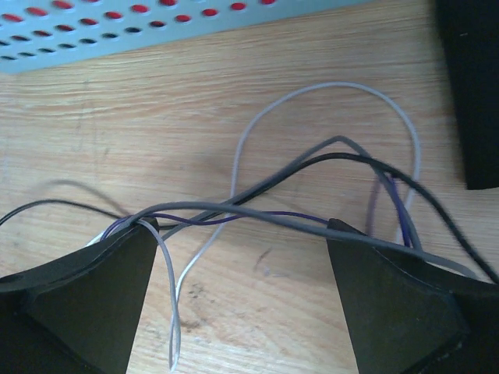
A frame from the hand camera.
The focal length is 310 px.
Is the light blue perforated plastic basket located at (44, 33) less than 30 centimeters away from the gripper tips or not?
[A] No [B] Yes
-> B
